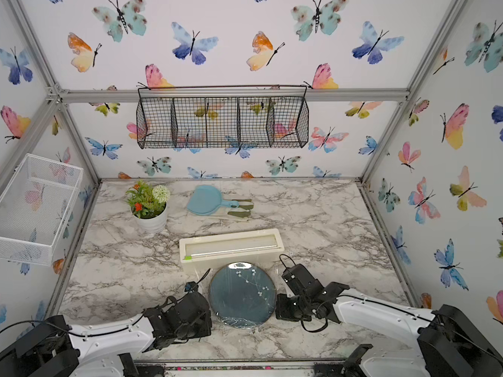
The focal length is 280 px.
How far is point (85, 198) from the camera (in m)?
1.205
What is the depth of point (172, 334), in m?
0.630
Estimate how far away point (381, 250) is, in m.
1.017
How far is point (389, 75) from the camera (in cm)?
92.4
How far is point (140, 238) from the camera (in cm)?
104.5
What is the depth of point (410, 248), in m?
1.020
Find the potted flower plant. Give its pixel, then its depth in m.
(148, 205), 0.904 m
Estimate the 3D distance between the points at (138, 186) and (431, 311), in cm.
81.7
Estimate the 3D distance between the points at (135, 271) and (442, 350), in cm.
81.8
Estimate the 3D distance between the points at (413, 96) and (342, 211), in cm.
45.4
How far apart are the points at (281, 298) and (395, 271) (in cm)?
48.1
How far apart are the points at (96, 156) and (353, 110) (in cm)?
101.6
